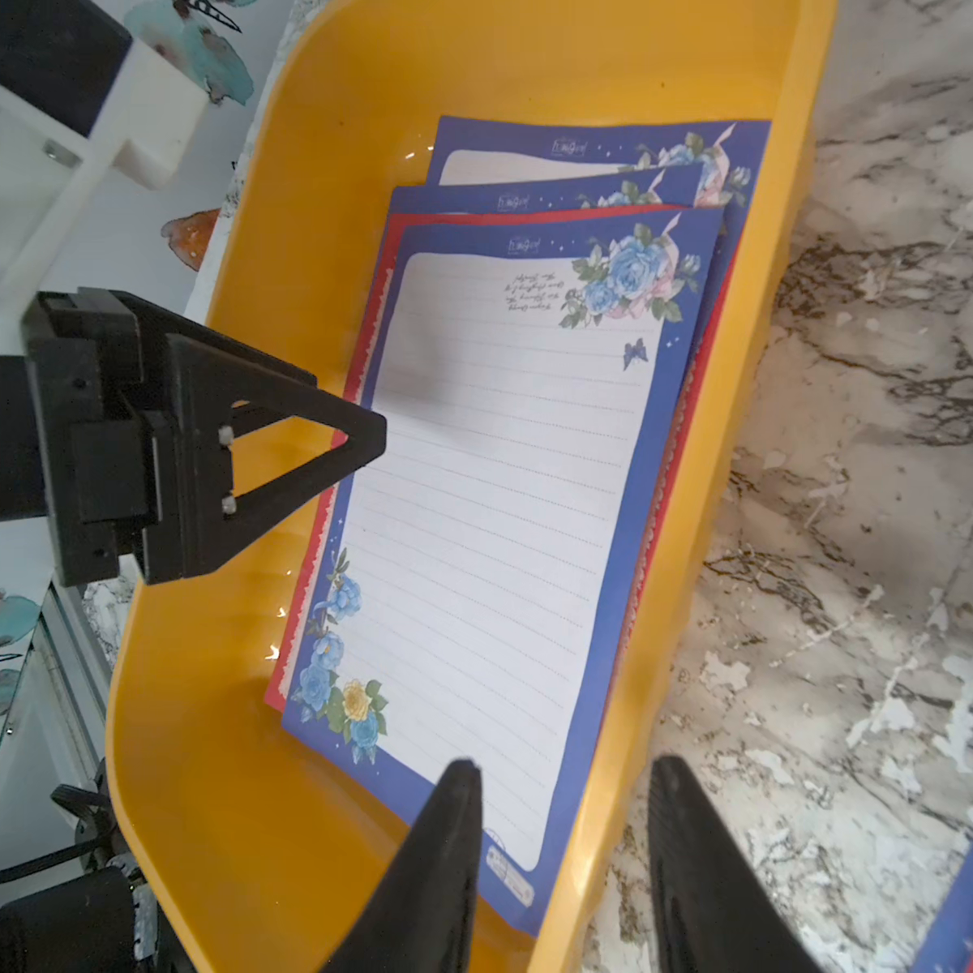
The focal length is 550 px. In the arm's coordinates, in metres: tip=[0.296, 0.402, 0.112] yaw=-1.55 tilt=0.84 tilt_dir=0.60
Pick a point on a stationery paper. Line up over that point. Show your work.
Stationery paper: at (456, 623)
Where the gripper would land: (627, 754)
Offset right in the picture: about -0.104 m
Offset up in the picture: about 0.024 m
Picture right, in the arm's axes = (cos(yaw), sin(yaw)) = (cos(-1.55), sin(-1.55)) = (0.021, -1.000)
Picture up, in the arm's axes = (-sin(yaw), cos(yaw)) = (1.000, 0.021)
Move = offset right * picture right + offset up * picture up = -0.104 * (0.021, -1.000) + 0.024 * (1.000, 0.021) = (0.022, 0.105) m
Target = tip + move = (0.296, 0.402) + (0.022, 0.105) = (0.318, 0.507) m
Length of the move = sqrt(0.022^2 + 0.105^2) = 0.107 m
Lined up to begin with (within 0.02 m)? 0.107 >= 0.02, so no
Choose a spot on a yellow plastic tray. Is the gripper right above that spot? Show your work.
Yellow plastic tray: at (262, 842)
Where the gripper would land: (627, 754)
Offset right in the picture: about -0.190 m
Offset up in the picture: about -0.065 m
Picture right, in the arm's axes = (cos(yaw), sin(yaw)) = (cos(-1.55), sin(-1.55)) = (0.021, -1.000)
Picture up, in the arm's axes = (-sin(yaw), cos(yaw)) = (1.000, 0.021)
Move = offset right * picture right + offset up * picture up = -0.190 * (0.021, -1.000) + (-0.065) * (1.000, 0.021) = (-0.069, 0.189) m
Target = tip + move = (0.296, 0.402) + (-0.069, 0.189) = (0.227, 0.591) m
Length of the move = sqrt((-0.069)^2 + 0.189^2) = 0.201 m
Lined up (within 0.02 m)? 0.201 >= 0.02, so no
